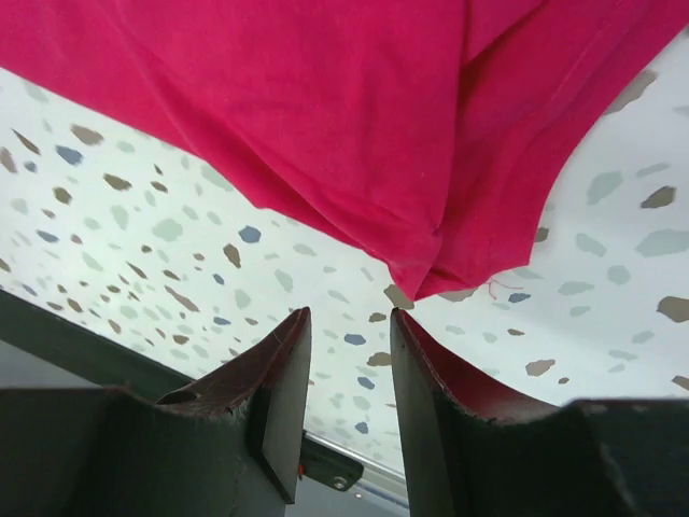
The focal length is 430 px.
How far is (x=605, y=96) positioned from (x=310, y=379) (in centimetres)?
27.9

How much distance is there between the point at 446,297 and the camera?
0.24m

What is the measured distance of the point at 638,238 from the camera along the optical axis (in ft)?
0.59

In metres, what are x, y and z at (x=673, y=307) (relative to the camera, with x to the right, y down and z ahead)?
(0.152, 0.020, 0.198)

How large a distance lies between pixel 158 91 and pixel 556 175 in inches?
6.77

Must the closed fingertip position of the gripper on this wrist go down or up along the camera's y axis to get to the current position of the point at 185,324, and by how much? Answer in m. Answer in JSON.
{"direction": "down", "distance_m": 0.031}

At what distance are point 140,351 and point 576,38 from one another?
42.1 centimetres

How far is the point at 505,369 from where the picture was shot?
0.869 ft

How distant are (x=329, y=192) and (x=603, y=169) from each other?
0.368 feet

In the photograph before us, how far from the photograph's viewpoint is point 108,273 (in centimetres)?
33.1

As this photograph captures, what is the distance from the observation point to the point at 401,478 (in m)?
0.42

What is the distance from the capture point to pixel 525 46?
138 mm

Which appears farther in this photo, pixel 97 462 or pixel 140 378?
pixel 140 378

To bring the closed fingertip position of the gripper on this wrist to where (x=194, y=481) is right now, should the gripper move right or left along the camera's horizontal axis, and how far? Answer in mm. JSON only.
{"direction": "left", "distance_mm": 18}

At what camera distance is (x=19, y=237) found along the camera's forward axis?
0.34 m

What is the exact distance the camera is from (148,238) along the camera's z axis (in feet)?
0.94

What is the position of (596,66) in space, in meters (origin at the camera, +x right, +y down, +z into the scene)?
(0.079, -0.065, 0.136)

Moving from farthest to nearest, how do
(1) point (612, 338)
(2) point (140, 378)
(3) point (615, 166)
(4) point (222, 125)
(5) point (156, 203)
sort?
(2) point (140, 378), (5) point (156, 203), (1) point (612, 338), (4) point (222, 125), (3) point (615, 166)

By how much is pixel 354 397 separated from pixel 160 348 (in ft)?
0.61

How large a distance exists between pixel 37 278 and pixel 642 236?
45.0 cm

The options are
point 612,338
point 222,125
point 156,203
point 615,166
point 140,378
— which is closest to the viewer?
point 615,166

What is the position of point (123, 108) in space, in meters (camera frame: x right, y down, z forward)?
(-0.117, -0.080, 0.213)

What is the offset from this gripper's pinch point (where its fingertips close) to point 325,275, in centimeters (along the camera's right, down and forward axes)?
(-1.5, -1.2, 10.7)

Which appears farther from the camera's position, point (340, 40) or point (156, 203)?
point (156, 203)

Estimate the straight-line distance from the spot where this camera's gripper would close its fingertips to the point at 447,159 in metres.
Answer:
0.07

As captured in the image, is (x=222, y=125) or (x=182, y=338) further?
(x=182, y=338)

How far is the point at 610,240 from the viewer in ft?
0.61
